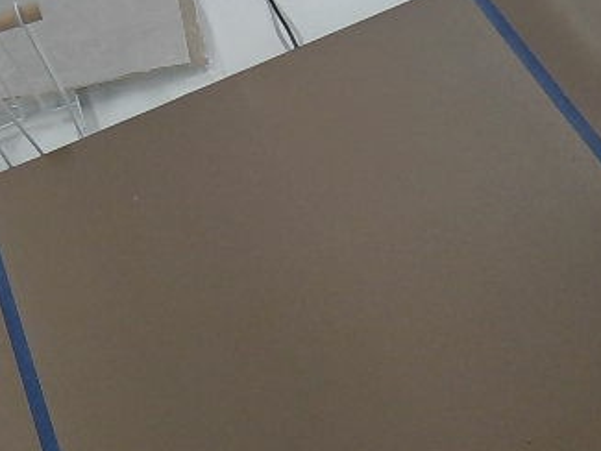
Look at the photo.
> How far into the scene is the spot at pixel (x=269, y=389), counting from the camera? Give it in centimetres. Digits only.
53.0
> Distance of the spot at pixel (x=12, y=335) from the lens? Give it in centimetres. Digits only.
55.8
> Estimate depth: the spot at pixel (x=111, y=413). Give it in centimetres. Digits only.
52.9
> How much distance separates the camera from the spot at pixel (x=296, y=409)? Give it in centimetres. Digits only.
52.2
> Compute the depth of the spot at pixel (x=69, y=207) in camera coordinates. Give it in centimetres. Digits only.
59.8
